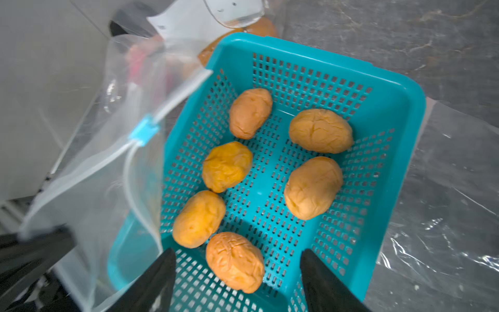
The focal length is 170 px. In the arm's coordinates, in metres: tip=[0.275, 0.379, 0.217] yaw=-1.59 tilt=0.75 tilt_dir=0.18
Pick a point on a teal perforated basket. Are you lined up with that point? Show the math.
Teal perforated basket: at (391, 80)
Spot straight below the gripper: (263, 224)
Offset right in the image ≈ 0.153 m
Offset up in the image ≈ 0.153 m
Image right, in the arm's axes = (cos(yaw), sin(yaw)) = (cos(-1.59), sin(-1.59)) = (-0.019, -1.000)
Image up, in the arm's axes = (-sin(yaw), cos(yaw)) = (1.000, -0.019)
Move = offset right × image right + offset up × image up = 0.153 × (-0.019, -1.000) + 0.153 × (1.000, -0.019) = (0.150, -0.156) m
New position = tip + move = (0.275, 0.379) + (0.150, -0.156) = (0.425, 0.223) m
Distance to move = √(0.150² + (-0.156)²) = 0.216 m
Lined up (within 0.02 m)? 0.216 ≥ 0.02, so no
